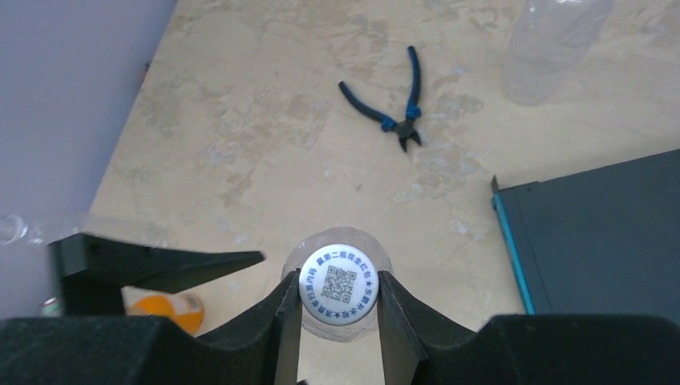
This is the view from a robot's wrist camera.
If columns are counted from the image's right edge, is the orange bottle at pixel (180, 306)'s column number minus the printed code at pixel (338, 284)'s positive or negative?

positive

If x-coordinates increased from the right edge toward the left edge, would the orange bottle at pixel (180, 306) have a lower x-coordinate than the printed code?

no

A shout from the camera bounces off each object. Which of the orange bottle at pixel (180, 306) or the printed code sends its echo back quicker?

the printed code

